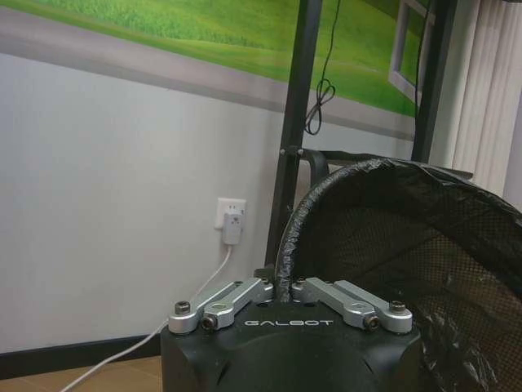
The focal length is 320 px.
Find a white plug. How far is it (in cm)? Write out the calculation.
Location: (232, 224)
Endpoints: (230, 244), (234, 213)
Size in the image = sqrt((234 - 230)^2 + (244 - 213)^2) = 31 px
Physical size ≈ 8.3 cm
Distance from the camera = focal length * physical size / size in the image = 320 * 8.3 / 31 = 85.7 cm
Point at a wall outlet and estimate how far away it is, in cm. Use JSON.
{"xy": [232, 206], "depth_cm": 88.7}
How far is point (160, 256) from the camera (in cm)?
82.3
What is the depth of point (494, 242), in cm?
24.4
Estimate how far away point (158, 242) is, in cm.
81.5
